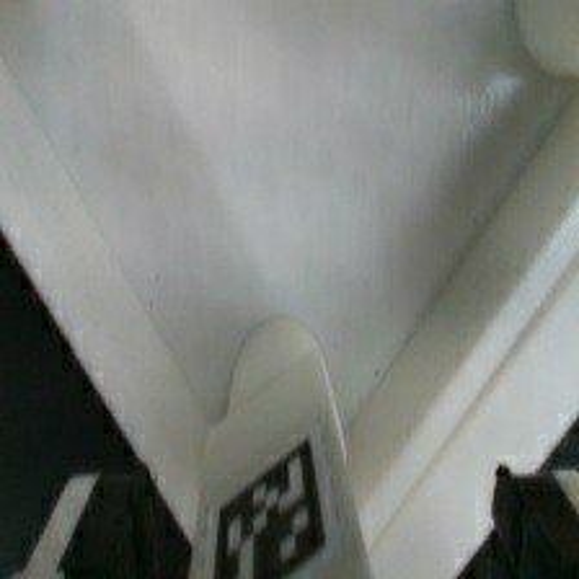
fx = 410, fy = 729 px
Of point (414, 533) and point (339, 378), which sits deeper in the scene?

It's point (339, 378).

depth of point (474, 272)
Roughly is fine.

Approximately 13 cm.

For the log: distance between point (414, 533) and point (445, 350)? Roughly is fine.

Approximately 3 cm.

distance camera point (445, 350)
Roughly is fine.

It's roughly 12 cm from the lens.

